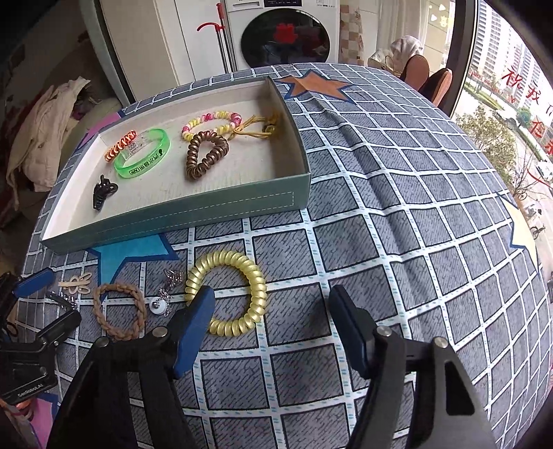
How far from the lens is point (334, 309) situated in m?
0.103

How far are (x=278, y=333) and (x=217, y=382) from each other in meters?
0.049

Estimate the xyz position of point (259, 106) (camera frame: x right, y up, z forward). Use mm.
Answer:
(-15, 168, 240)

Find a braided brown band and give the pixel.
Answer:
(119, 307)

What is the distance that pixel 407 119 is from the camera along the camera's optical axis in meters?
0.216

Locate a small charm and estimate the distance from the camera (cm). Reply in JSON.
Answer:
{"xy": [162, 301], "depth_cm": 12.5}

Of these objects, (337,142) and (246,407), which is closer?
(246,407)

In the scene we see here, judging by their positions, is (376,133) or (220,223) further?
(376,133)

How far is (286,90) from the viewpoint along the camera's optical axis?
0.271m

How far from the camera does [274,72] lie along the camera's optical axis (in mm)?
325

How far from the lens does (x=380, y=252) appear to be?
0.127m

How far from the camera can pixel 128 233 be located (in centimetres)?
14.8

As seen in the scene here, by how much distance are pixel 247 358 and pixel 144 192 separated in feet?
0.571

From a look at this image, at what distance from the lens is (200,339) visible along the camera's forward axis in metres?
0.088

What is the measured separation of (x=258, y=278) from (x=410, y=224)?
0.395 feet

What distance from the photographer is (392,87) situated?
28.9cm

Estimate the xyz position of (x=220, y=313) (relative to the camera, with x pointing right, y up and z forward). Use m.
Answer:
(-0.031, -0.048, 0.124)

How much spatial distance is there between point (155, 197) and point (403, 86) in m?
0.481

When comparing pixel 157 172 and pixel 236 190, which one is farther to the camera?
pixel 157 172

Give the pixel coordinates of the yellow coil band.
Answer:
(230, 294)
